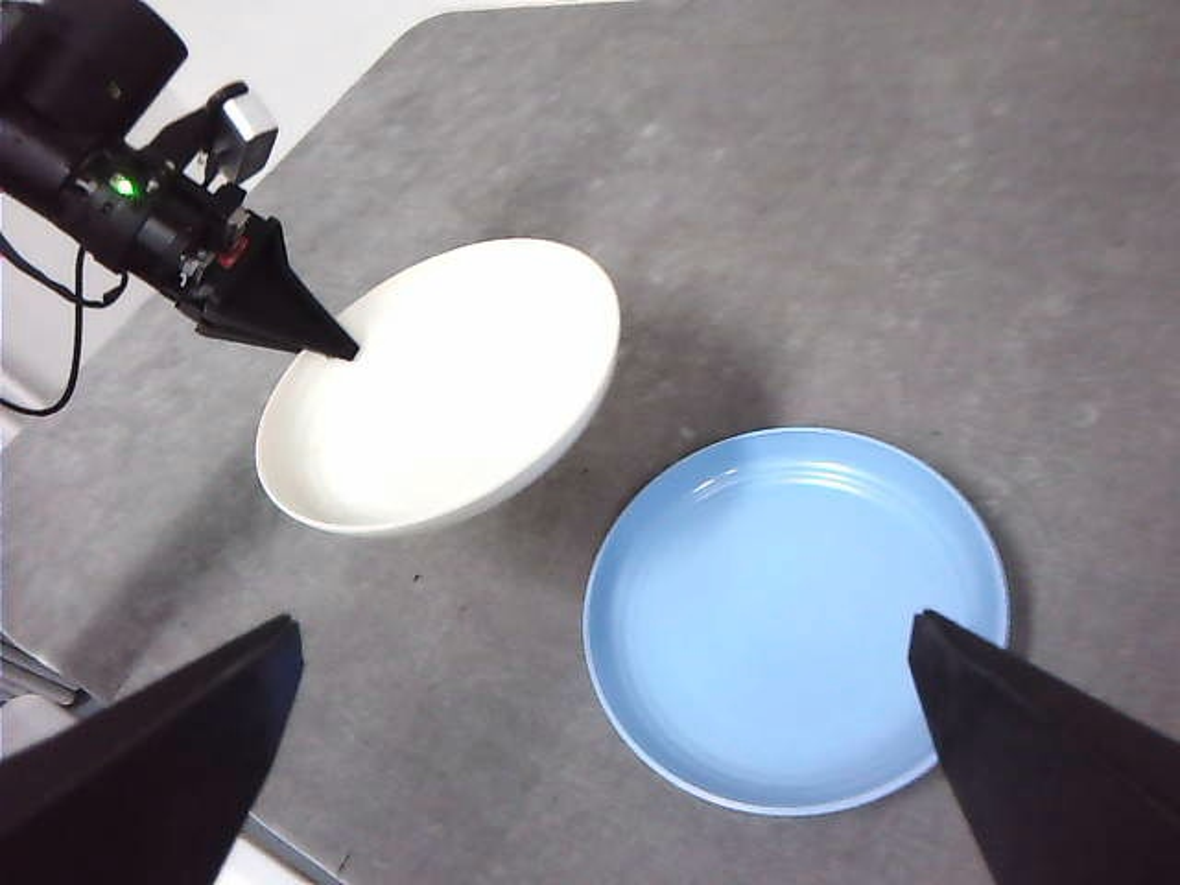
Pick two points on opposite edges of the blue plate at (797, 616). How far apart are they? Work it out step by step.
Real size ~ 19.7 cm
Edges: (684, 789), (895, 447)
Size in pixels = sqrt((895 - 684)**2 + (789 - 447)**2) = 402 px
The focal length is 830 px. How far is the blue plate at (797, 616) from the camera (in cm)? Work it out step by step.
Depth = focal length * real size / size in pixels = 830 * 19.7 / 402 = 40.7 cm
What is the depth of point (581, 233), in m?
0.651
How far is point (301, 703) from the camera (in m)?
0.479
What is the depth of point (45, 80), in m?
0.353
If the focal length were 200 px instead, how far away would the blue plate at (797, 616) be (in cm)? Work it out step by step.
Depth = focal length * real size / size in pixels = 200 * 19.7 / 402 = 9.8 cm
